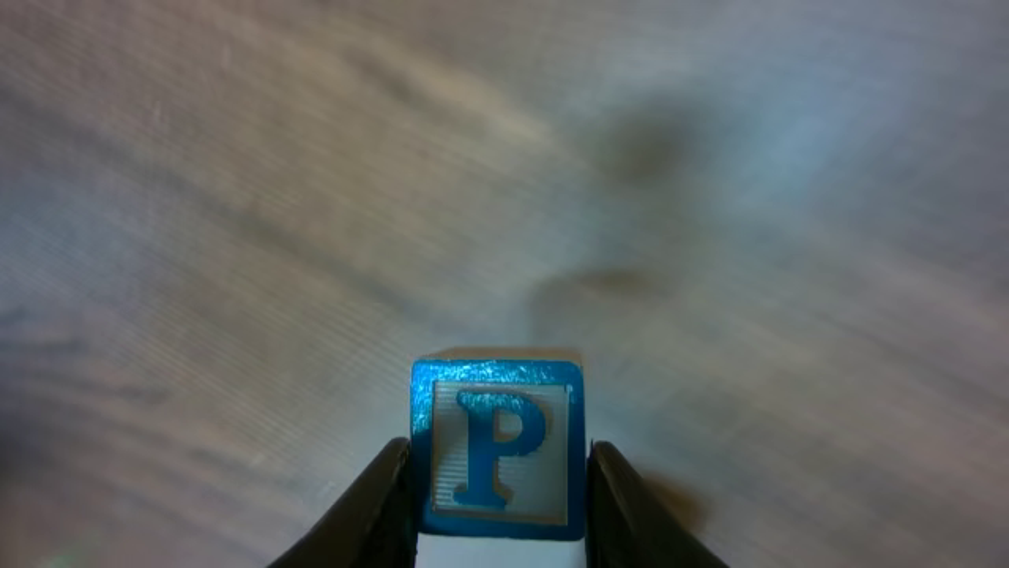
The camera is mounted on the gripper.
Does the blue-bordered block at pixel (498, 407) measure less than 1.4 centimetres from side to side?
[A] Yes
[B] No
B

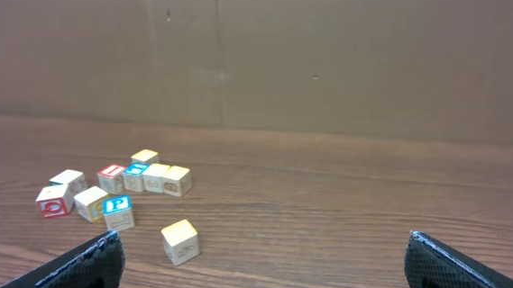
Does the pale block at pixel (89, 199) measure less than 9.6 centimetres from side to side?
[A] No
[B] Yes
B

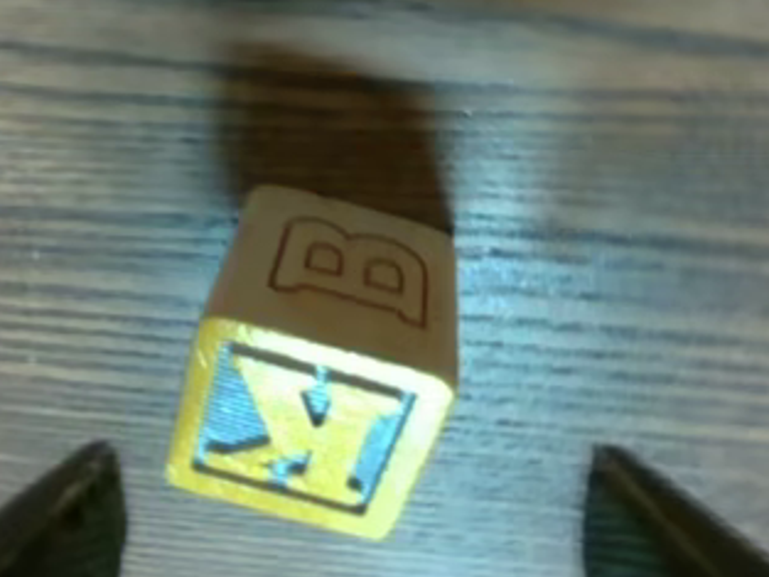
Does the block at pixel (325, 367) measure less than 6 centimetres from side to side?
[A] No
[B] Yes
B

